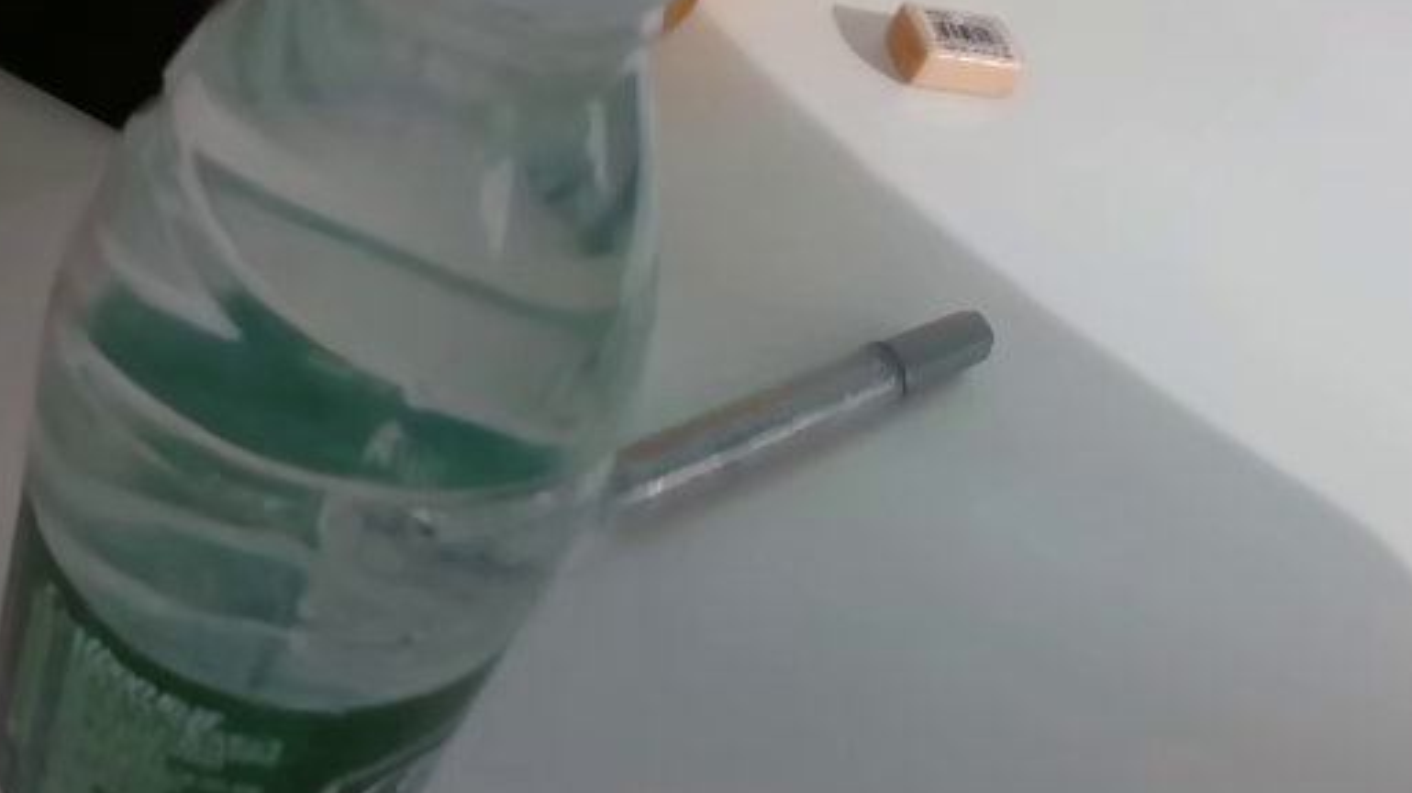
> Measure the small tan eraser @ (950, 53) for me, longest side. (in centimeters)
3.5 centimeters
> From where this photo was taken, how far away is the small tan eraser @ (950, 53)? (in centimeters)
43.5 centimeters
